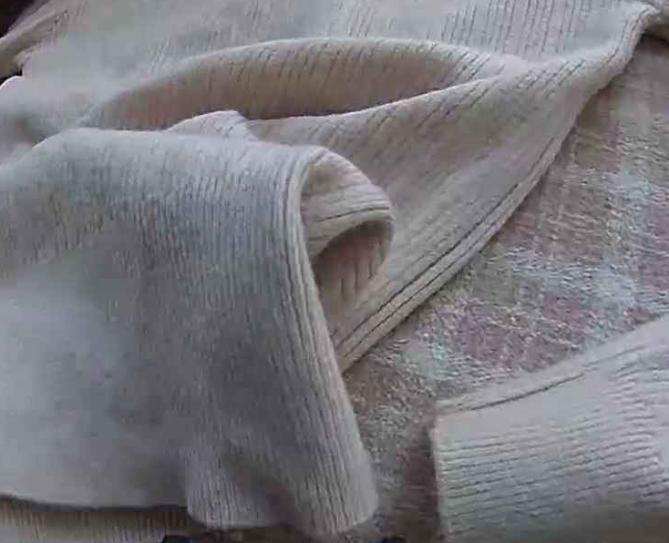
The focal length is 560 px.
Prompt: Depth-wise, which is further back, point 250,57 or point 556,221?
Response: Point 250,57

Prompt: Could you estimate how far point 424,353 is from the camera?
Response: Approx. 166 mm

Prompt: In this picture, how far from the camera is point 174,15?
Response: Approx. 334 mm

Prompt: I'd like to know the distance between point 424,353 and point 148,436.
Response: Approx. 87 mm

